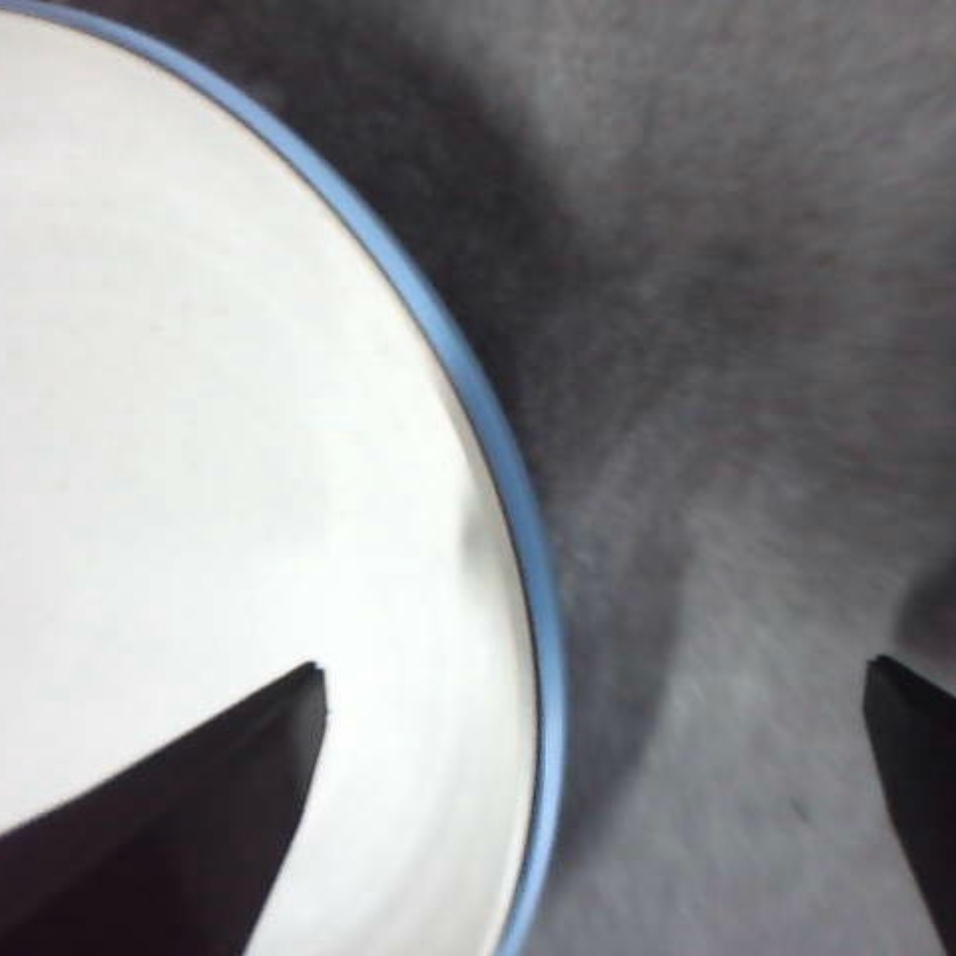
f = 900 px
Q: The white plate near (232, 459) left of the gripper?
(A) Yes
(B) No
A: A
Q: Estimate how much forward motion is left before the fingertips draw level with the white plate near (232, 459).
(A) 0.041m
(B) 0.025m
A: A
